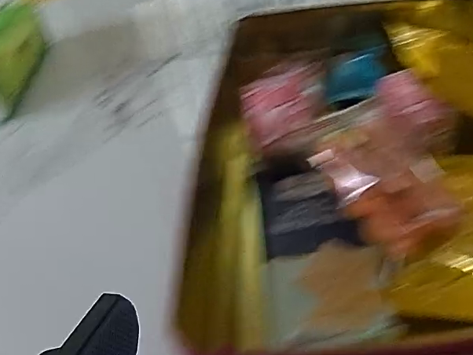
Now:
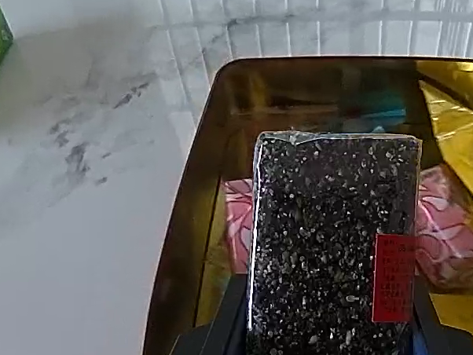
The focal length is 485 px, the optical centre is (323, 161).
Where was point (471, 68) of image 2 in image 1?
[432, 6]
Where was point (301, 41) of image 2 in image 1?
hidden
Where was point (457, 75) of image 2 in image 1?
[422, 13]
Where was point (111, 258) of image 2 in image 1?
[155, 172]
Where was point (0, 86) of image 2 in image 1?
[45, 75]
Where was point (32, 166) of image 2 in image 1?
[82, 123]
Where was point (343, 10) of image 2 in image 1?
out of view
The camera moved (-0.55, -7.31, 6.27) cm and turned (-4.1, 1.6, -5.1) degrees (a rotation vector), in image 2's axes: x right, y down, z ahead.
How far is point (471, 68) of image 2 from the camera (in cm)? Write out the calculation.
In image 1: (432, 6)
Lens distortion: too large to triangulate
Estimated depth ≈ 24.1 cm
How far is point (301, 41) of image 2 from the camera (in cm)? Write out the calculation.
In image 1: hidden, so can't triangulate
Estimated depth ≈ 33.9 cm
